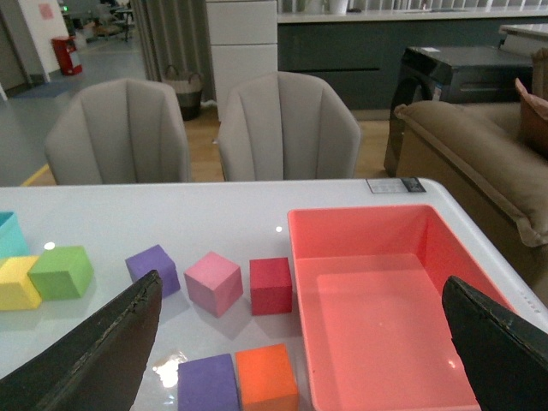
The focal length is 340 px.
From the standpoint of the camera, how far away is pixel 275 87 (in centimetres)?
94.7

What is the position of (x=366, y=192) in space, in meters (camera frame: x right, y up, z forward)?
(0.222, 0.042, 0.825)

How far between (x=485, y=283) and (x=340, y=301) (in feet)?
0.627

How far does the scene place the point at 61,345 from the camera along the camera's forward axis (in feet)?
0.227

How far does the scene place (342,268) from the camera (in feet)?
1.817

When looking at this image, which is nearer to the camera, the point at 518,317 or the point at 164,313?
the point at 518,317

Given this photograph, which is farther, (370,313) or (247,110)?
(247,110)

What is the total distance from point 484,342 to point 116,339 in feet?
0.284

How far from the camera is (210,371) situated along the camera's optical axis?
0.381 meters

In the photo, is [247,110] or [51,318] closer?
[51,318]

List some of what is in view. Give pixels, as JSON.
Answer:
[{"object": "red bin", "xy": [360, 211]}]

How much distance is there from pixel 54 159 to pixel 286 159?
631 millimetres

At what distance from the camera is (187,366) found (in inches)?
15.27

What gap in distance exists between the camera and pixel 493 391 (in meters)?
0.080

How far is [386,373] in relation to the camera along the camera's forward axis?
412 millimetres

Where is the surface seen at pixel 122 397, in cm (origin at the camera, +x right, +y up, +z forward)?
(-3.6, -4.5, 8.0)

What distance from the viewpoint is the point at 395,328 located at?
463 mm

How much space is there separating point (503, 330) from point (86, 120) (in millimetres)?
1086
